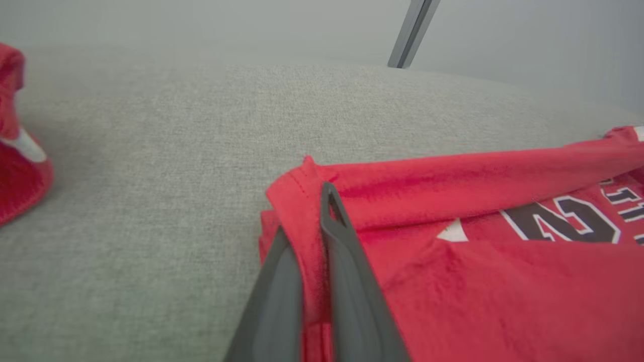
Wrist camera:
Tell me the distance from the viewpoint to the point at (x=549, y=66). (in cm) 63.2
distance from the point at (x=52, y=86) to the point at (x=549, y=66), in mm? 958
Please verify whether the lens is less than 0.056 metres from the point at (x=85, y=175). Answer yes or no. No.
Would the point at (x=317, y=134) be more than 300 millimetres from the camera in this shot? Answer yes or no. No.
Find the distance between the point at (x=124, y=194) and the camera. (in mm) 125
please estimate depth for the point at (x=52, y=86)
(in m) 0.176
